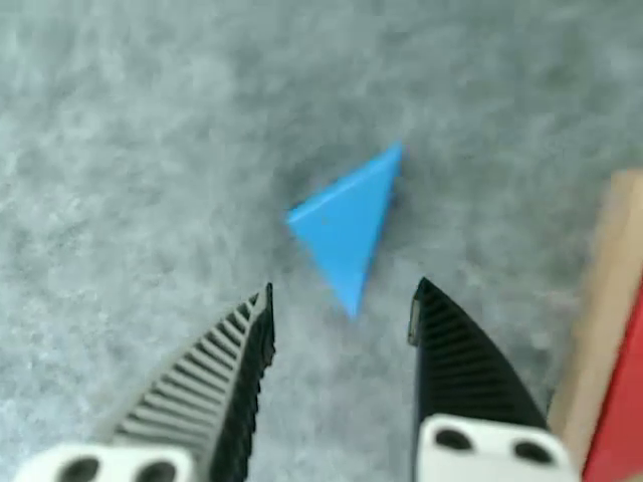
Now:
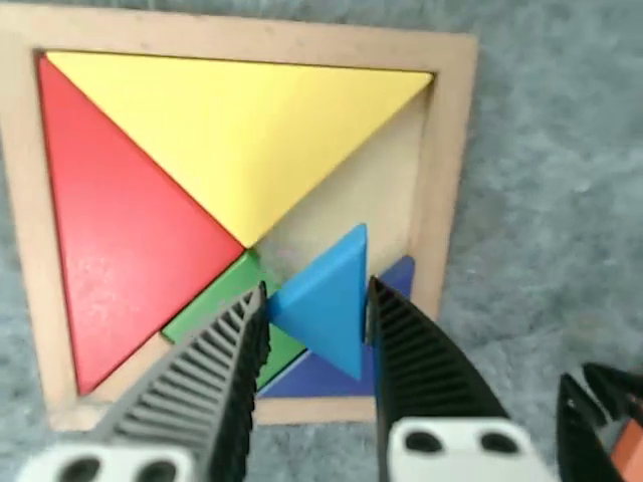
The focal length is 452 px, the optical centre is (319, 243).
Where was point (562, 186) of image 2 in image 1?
out of view
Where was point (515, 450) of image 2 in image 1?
on the gripper
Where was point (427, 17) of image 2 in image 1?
out of view
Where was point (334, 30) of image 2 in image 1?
out of view
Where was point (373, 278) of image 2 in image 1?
on the gripper
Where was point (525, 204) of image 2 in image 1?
out of view
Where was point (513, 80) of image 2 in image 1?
out of view
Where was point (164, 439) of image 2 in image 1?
on the gripper
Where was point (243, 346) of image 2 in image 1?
on the gripper
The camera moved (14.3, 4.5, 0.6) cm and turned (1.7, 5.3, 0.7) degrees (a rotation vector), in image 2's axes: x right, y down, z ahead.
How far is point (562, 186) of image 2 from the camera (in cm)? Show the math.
In image 1: out of view, so can't triangulate
Depth by eye ~ 14.7 cm
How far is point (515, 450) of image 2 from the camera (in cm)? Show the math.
In image 1: it moves with the camera, so can't triangulate
Depth by eye ~ 7.3 cm
